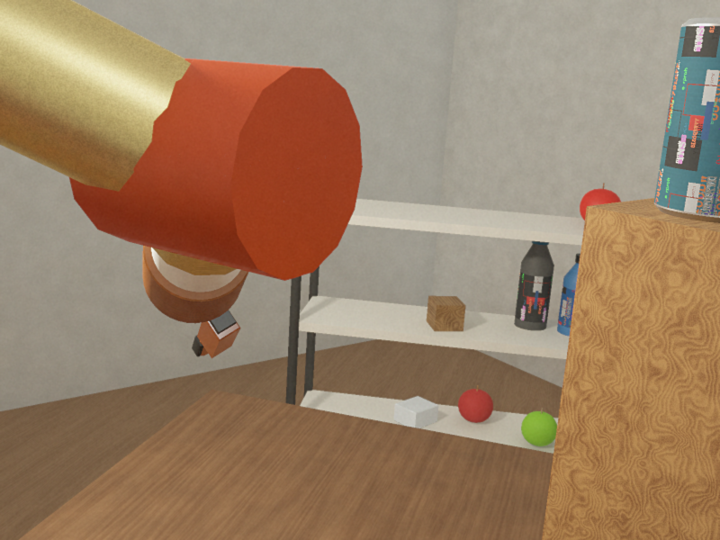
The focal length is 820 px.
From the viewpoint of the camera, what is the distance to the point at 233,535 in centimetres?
86.0

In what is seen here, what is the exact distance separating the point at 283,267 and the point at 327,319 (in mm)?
1047

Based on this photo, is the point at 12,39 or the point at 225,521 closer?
the point at 12,39

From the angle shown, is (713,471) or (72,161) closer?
(72,161)

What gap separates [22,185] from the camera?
8.562ft

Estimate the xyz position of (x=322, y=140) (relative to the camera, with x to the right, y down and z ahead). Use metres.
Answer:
(-0.017, -0.058, 0.369)

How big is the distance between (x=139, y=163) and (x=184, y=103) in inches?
1.29

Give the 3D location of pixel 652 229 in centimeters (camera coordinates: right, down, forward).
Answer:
(18.1, -2.5, 50.4)

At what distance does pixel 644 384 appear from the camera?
0.52 m

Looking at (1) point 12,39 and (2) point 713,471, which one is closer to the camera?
(1) point 12,39

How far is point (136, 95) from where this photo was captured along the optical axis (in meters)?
0.34

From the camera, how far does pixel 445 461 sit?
105.3cm

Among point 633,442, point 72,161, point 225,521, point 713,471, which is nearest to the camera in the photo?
point 72,161

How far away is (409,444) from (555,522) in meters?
0.52

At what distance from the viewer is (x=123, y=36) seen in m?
0.36

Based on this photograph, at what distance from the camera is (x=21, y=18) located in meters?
0.34

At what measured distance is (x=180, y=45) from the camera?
9.235 ft

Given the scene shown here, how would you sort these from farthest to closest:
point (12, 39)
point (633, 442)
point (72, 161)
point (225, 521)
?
point (225, 521)
point (633, 442)
point (72, 161)
point (12, 39)

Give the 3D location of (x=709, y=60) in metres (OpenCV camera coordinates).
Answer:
(0.210, -0.126, 0.489)

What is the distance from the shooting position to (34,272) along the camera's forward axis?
2.70 meters

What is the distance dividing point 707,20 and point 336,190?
26.9cm

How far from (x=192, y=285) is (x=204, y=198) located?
162 mm
